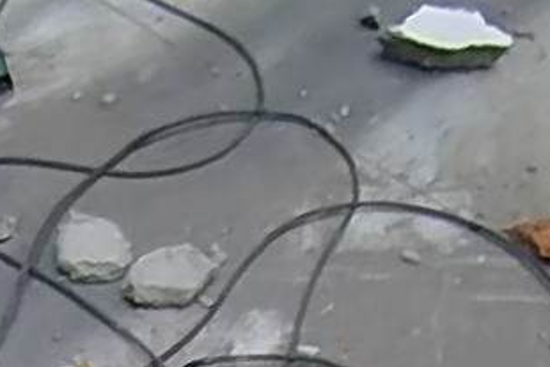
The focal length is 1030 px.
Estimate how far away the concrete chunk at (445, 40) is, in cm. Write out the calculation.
Edge pixels: (378, 36), (513, 37)
True span ≈ 16.1 cm
Span in the image = √((513 - 378)² + (37 - 36)²) = 135 px
Distance = focal length × true span / span in the image = 1030 × 16.1 / 135 = 122.8 cm
